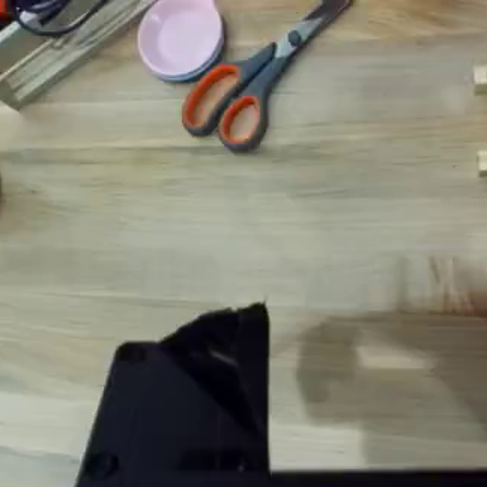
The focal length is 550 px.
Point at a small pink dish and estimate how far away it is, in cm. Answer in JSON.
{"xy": [179, 36], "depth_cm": 49.1}
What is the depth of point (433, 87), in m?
0.440
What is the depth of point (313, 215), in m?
0.448
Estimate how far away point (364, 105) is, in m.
0.452
